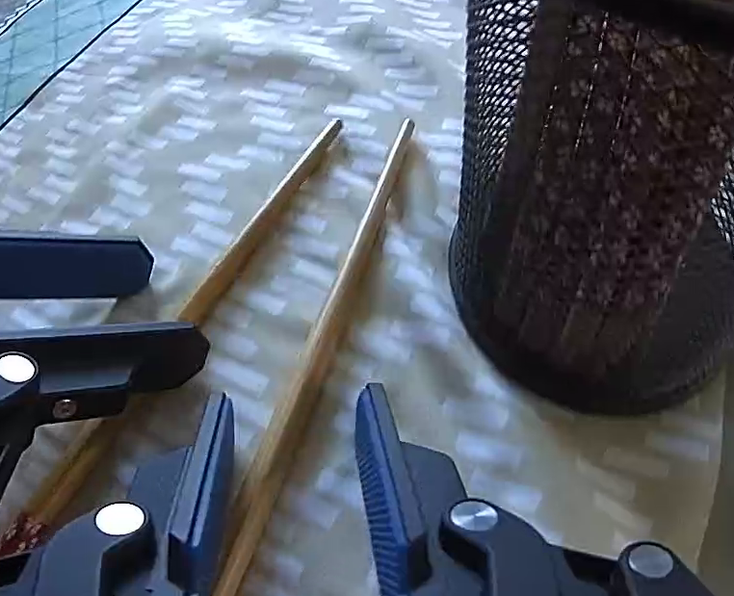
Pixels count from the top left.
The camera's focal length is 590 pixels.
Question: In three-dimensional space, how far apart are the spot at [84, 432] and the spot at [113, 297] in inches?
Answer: Approx. 1.5 inches.

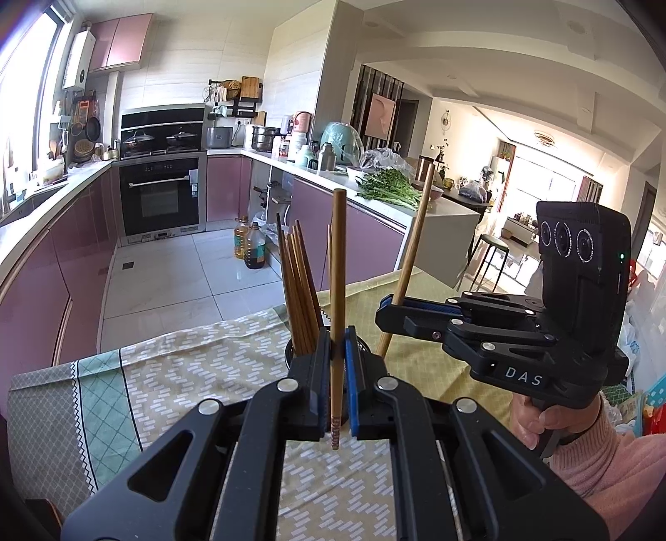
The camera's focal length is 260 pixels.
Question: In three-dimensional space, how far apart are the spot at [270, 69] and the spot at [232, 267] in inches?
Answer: Approx. 85.3 inches.

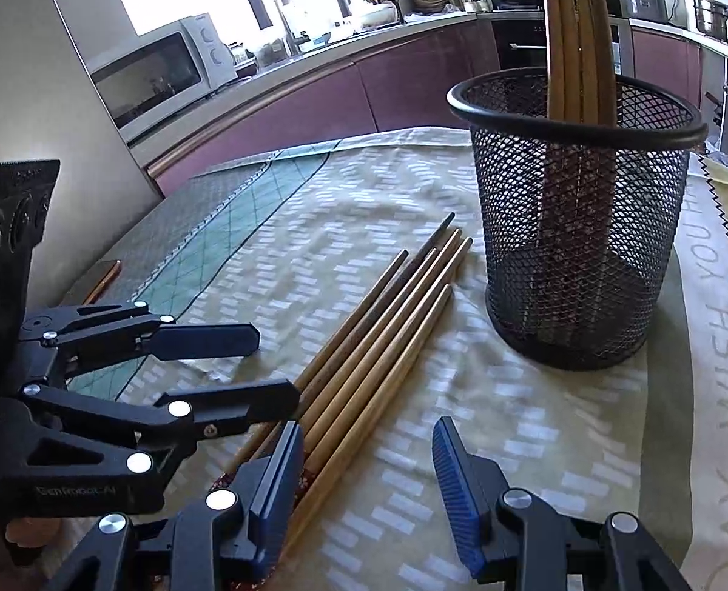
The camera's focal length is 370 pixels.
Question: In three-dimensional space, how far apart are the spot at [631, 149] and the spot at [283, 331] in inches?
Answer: Approx. 6.9 inches.

